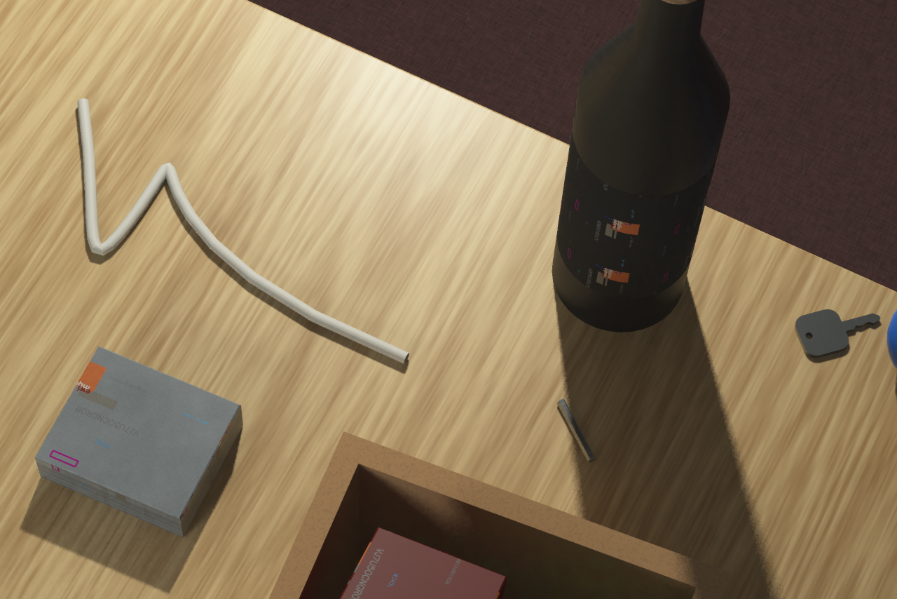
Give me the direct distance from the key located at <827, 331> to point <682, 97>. The direct distance between the key located at <827, 331> and point <682, 97> works out to 0.8 ft.
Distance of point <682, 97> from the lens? The range from the camera to point <682, 97> is 3.7 ft.
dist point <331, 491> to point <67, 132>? distance from point <331, 491> to point <67, 132> is roughly 1.1 ft
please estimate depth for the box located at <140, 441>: By my estimate, the box located at <140, 441> is 4.1 ft from the camera.
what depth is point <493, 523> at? In this image, the depth of point <493, 523> is roughly 3.8 ft.
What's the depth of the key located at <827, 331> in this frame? The estimated depth of the key located at <827, 331> from the camera is 4.3 ft.
